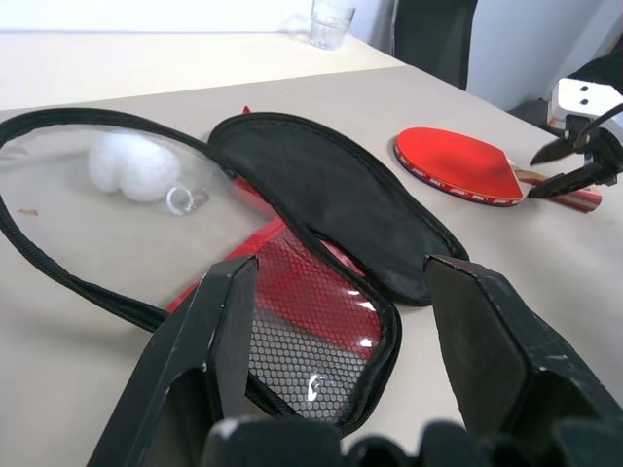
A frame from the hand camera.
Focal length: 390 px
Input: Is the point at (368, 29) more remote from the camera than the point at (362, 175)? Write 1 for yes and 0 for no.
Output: 1
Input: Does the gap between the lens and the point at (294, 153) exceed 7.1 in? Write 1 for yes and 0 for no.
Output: 1
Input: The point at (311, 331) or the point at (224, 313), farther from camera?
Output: The point at (311, 331).
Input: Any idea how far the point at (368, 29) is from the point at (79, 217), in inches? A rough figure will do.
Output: 37 in.
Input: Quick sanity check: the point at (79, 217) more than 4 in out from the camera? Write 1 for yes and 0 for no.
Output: 1
